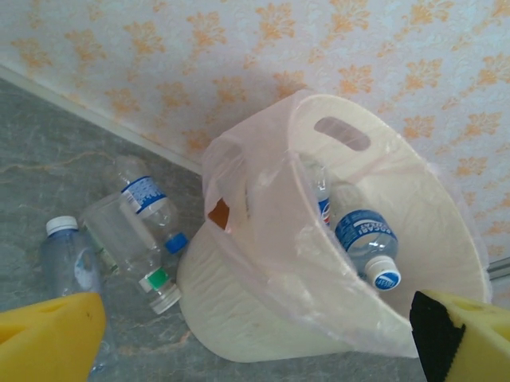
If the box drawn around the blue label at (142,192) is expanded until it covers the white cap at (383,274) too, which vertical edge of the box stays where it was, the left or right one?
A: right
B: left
B
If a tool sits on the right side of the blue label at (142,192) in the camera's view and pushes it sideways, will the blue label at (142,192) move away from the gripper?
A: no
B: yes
B
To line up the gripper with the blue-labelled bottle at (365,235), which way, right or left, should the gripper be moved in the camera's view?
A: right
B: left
A
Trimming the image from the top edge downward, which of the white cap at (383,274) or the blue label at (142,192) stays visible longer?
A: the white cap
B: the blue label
A
